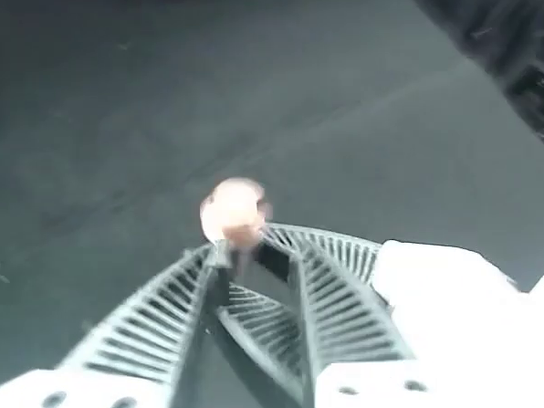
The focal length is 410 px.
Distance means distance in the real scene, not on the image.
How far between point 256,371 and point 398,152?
12.16 inches

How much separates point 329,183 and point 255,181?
0.064 meters

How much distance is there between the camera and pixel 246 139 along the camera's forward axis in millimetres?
345

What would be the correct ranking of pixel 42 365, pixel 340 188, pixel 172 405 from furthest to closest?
pixel 340 188, pixel 42 365, pixel 172 405

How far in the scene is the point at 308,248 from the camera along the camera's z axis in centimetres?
12.8

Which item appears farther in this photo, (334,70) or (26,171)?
(334,70)

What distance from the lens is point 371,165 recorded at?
0.367 meters

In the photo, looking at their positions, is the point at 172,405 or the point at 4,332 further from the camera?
the point at 4,332

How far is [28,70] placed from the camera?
0.325m

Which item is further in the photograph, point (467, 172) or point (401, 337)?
point (467, 172)

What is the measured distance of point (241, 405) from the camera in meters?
0.244

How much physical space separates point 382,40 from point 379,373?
0.467 meters

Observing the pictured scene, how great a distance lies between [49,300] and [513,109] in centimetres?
49.6

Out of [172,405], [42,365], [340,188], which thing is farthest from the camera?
[340,188]

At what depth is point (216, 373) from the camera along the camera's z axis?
0.251 m

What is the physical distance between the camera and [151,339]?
0.092 m

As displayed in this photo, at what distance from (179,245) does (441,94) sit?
0.334 metres

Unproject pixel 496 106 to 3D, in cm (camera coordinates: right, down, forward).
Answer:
(25.4, -11.0, 46.6)

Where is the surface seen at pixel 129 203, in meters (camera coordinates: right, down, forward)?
(-0.100, -0.001, 0.289)

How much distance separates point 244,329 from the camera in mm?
127

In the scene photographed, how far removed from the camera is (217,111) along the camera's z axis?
35.3cm

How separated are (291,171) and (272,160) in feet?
0.060

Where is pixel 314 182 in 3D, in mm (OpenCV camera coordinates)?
(35, -18, 341)
